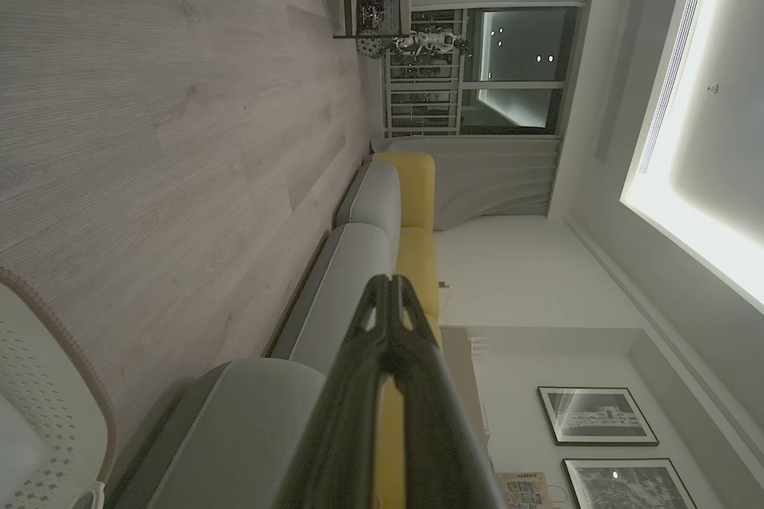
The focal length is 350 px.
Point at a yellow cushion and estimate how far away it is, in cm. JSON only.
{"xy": [414, 163], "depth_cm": 293.3}
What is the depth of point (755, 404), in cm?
196.6
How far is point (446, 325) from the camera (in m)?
2.474
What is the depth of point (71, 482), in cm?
35.1
